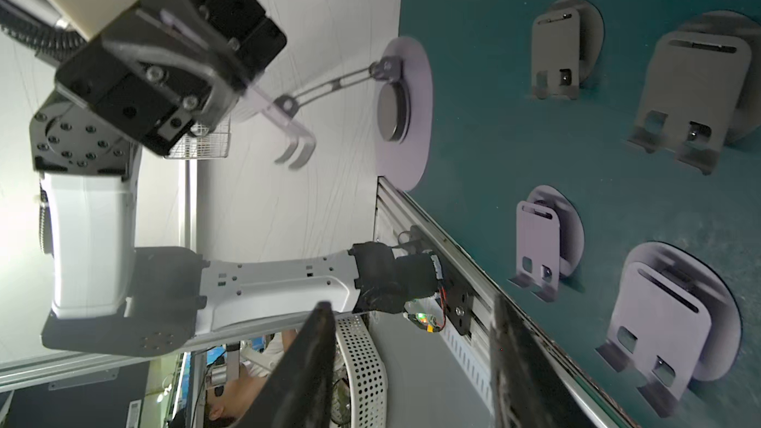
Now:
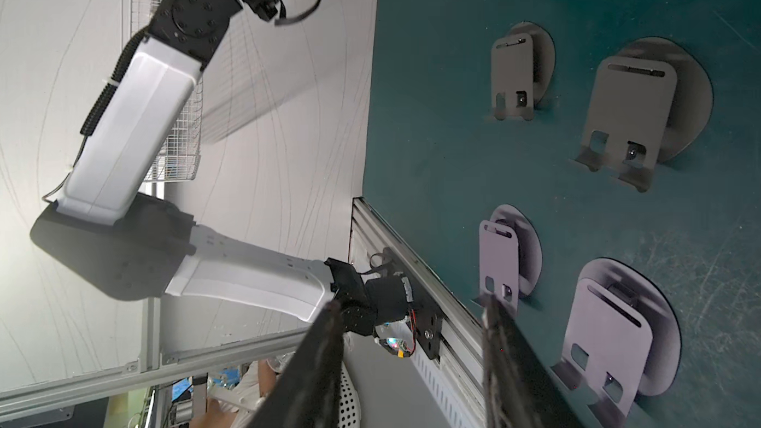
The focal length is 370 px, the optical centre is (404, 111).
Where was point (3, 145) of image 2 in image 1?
hidden
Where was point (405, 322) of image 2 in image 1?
[434, 299]
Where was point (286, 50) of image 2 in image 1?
[311, 29]
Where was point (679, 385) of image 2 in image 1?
[738, 372]
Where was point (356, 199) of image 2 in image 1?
[381, 178]
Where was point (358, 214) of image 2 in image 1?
[384, 192]
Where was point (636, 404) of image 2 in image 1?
[689, 389]
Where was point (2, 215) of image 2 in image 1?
hidden
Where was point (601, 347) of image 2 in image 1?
[652, 331]
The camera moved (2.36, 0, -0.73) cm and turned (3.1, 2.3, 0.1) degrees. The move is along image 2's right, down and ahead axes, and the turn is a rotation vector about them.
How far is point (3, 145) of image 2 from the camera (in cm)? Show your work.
Same point in image 1: hidden, so can't triangulate
Depth by eye ≈ 57.5 cm
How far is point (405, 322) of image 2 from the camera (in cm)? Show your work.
Same point in image 1: (434, 299)
Lens distortion: small, but non-square pixels can throw off triangulation
Depth by eye ≈ 56.2 cm
